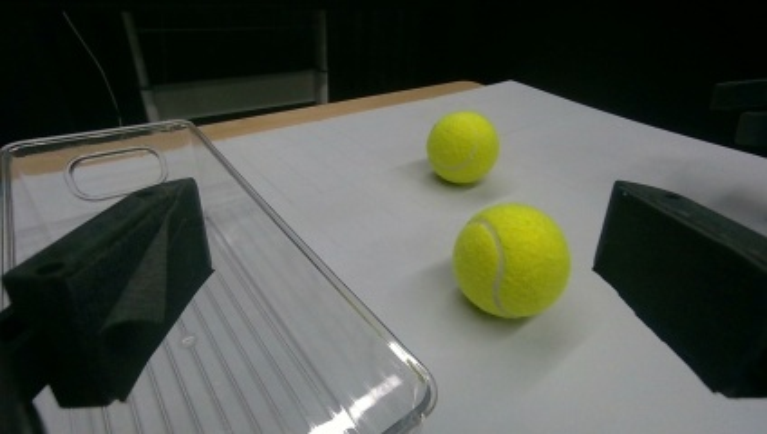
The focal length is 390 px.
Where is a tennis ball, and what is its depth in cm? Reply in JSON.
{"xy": [509, 250], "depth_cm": 20.5}
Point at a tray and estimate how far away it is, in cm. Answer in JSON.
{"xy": [277, 360], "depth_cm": 20.1}
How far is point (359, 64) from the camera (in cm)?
190.7
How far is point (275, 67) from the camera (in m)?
1.701
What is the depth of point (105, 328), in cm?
5.7
